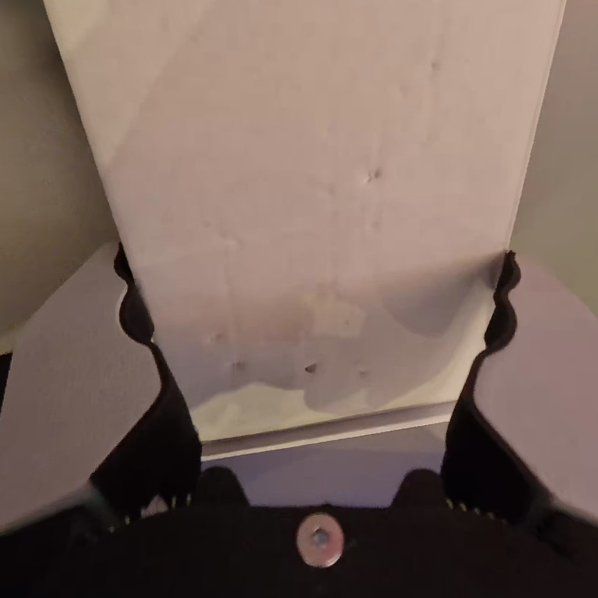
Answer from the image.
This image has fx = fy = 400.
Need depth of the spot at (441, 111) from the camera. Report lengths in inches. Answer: Its depth is about 3.5 inches.
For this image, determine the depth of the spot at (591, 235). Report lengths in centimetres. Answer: Close to 17.3 centimetres.
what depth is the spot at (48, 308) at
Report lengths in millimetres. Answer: Its depth is about 95 millimetres.
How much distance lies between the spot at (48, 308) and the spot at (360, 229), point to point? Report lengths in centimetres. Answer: About 7.7 centimetres.
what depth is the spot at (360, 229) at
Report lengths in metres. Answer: The depth is 0.102 metres.
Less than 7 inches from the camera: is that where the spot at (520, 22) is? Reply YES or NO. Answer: YES
